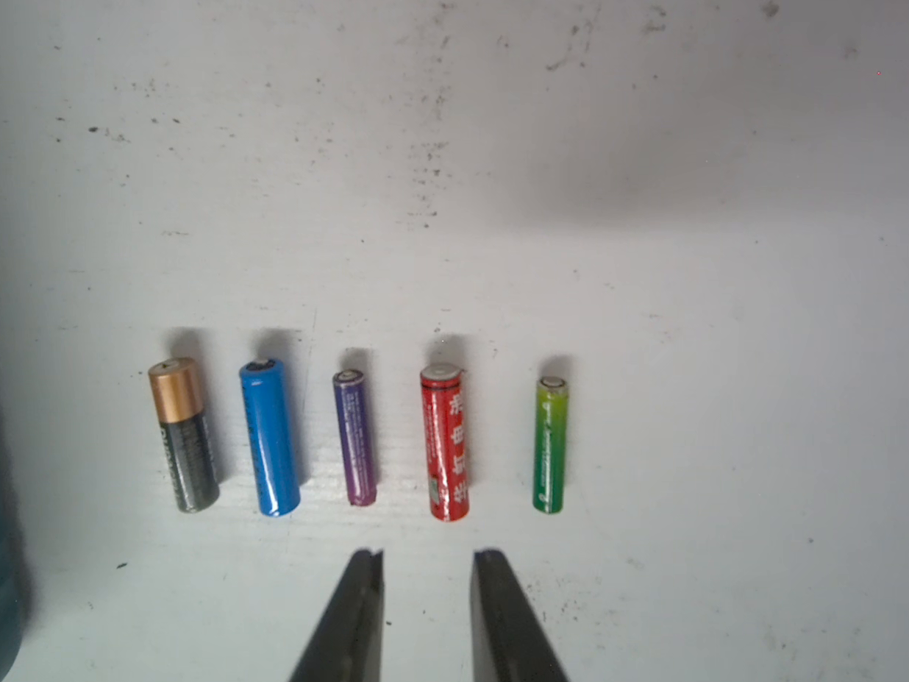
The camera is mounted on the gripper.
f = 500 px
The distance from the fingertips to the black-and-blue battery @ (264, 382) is 8.0 centimetres.
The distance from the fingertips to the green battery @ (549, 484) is 8.1 centimetres.
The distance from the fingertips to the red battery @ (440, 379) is 6.4 centimetres.
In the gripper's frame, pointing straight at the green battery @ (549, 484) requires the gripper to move down.
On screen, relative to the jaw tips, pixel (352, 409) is higher.
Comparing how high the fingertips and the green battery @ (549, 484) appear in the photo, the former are lower.
